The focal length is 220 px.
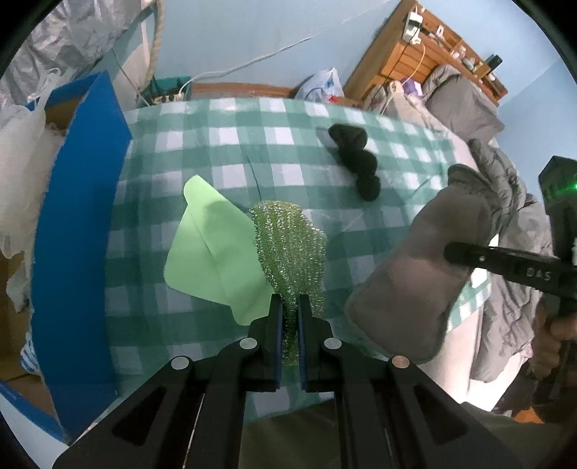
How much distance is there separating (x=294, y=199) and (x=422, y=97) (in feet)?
3.794

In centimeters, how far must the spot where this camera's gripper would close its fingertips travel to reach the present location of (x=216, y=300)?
9.0

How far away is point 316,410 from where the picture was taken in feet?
0.598

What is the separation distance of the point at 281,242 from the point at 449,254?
14.8 cm

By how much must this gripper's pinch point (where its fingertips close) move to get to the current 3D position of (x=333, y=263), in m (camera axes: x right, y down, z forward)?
(0.050, -0.013, 0.100)

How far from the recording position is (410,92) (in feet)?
2.622

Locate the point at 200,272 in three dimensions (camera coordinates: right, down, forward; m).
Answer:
(-0.080, 0.028, 0.193)

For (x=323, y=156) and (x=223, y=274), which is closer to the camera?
(x=223, y=274)

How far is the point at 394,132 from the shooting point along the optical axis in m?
0.321

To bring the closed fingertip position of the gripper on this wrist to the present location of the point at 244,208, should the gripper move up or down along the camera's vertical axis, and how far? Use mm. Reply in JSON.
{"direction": "up", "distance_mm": 69}

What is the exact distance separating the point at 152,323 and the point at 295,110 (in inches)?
12.27

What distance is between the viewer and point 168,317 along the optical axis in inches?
6.88

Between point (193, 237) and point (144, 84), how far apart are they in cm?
113.6

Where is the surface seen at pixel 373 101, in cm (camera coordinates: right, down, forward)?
(45.5, -74.0, 92.7)

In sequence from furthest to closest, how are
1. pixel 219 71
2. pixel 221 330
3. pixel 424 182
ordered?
pixel 219 71, pixel 424 182, pixel 221 330

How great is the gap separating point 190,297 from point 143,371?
94 millimetres

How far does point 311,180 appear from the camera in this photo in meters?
0.249

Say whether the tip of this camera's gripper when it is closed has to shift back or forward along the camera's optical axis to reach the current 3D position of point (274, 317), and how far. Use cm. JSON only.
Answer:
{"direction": "back", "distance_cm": 3.5}

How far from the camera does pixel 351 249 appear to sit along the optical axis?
0.789 ft

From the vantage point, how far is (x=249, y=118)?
0.815ft

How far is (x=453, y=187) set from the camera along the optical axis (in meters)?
0.160

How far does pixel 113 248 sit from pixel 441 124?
144.8 centimetres

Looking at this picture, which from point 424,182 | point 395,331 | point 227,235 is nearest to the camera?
point 395,331

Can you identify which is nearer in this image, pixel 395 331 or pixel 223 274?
pixel 395 331

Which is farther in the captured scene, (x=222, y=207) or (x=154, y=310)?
(x=222, y=207)

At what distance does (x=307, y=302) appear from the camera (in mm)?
109

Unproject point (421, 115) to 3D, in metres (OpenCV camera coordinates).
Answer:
(0.661, -0.622, 0.802)
